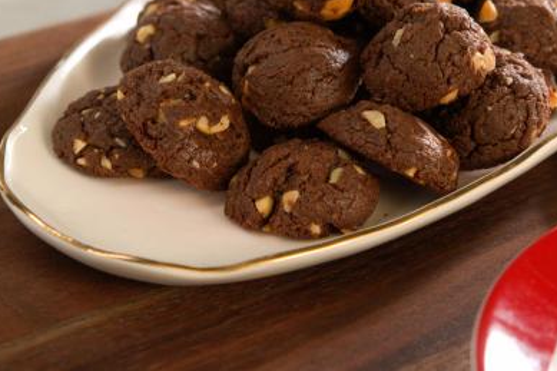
the chocolate cookie @ column 302, row 191 longest visible dimension: 6 cm
distance from camera to the chocolate cookie @ column 302, row 191: 79 cm
range to the white oval platter: 79 cm
